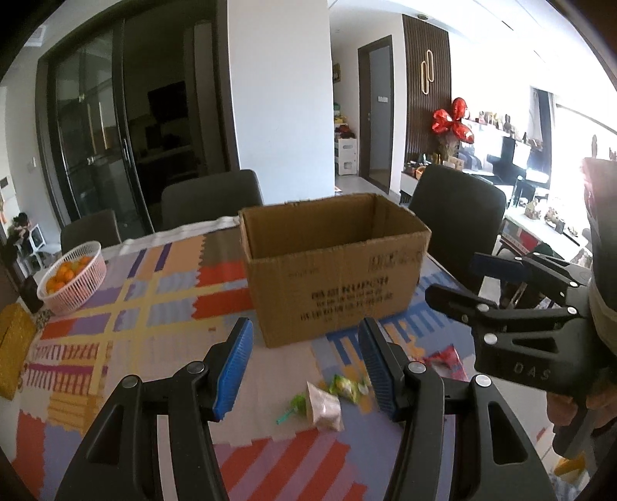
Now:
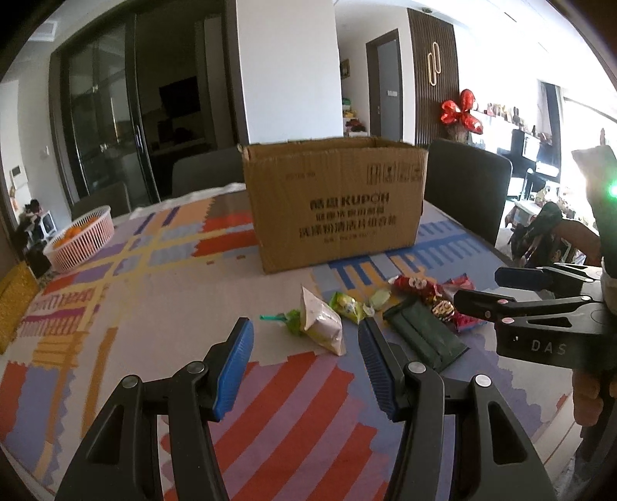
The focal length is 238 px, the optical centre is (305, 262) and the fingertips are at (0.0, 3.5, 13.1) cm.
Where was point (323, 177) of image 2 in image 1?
[326, 272]
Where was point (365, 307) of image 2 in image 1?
[360, 386]
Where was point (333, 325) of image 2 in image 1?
[333, 414]
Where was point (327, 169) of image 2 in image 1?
[329, 265]
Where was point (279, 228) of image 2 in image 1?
[281, 316]
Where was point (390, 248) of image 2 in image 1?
[384, 316]
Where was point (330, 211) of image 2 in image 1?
[331, 298]
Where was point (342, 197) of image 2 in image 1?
[343, 287]
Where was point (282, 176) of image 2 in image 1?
[285, 275]
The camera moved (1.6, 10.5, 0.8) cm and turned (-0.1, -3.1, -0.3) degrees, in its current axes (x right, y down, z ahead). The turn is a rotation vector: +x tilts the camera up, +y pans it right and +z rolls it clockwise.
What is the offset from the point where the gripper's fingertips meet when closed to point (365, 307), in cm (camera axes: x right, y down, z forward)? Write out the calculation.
In image 1: (360, 386)
Lens distortion: too large to triangulate
Estimated depth ~ 24.7 cm
Right of the camera ~ 6.4 cm
Down from the camera ~ 4.9 cm
Offset = (right, down, depth) - fingertips = (6.4, 4.9, 24.7) - (0.0, 3.5, 13.1) = (6.4, 1.4, 11.6) cm
Would the fingertips close on that exact spot? no
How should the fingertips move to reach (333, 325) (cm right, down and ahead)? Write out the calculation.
In image 1: (333, 414)
Lens distortion: too large to triangulate
Estimated depth ~ 20.2 cm
Right of the camera ~ 2.4 cm
Down from the camera ~ 5.6 cm
Offset = (right, down, depth) - fingertips = (2.4, 5.6, 20.2) - (0.0, 3.5, 13.1) = (2.4, 2.1, 7.1) cm
Would the fingertips close on that exact spot? no
